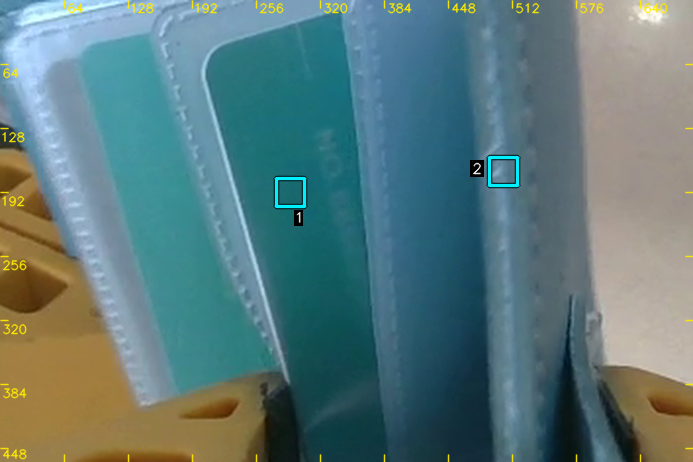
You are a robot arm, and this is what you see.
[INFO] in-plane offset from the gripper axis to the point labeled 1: left: 2 centimetres and up: 3 centimetres
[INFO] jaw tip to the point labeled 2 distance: 4 centimetres
